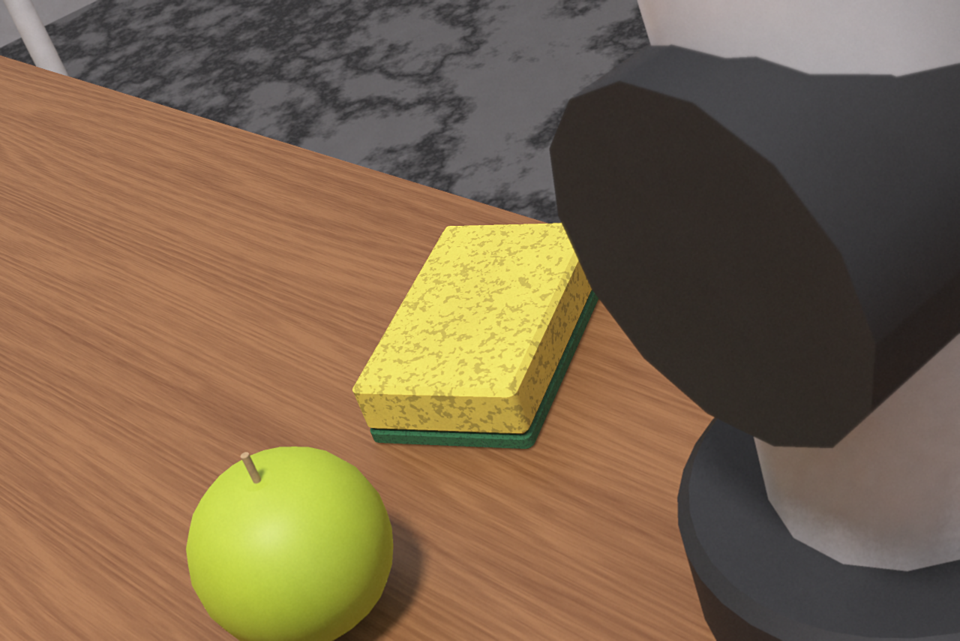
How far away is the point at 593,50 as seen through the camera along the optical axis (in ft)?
8.65

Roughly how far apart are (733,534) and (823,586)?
0.03 meters

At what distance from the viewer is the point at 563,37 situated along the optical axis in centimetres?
270.3

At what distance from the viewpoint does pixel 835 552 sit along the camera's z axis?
39.2 cm

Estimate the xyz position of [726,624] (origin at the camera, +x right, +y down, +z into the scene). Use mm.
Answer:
(64, 78, 405)

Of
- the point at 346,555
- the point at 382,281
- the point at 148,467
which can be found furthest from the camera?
the point at 382,281

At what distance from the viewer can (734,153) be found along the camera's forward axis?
0.988 ft

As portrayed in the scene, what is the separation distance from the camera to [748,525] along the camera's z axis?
41.2 centimetres

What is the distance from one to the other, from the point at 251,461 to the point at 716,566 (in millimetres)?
134

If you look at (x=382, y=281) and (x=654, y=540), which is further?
(x=382, y=281)

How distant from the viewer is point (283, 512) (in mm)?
440

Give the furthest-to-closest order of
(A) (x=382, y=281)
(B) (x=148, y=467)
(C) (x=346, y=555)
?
(A) (x=382, y=281) > (B) (x=148, y=467) > (C) (x=346, y=555)

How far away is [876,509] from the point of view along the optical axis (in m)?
0.38

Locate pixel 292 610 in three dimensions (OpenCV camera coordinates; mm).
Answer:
(-52, 81, 439)

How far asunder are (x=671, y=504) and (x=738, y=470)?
0.166 ft

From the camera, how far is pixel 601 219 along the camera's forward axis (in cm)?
35.5

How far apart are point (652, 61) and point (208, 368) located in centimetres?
32.3

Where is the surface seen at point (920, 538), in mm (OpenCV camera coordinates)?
(106, 53, 379)

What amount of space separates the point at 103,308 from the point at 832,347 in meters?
0.41

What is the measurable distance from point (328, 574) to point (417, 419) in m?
0.09

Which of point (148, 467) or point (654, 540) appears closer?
point (654, 540)

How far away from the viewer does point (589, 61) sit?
8.569 feet

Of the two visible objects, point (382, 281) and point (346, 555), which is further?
point (382, 281)
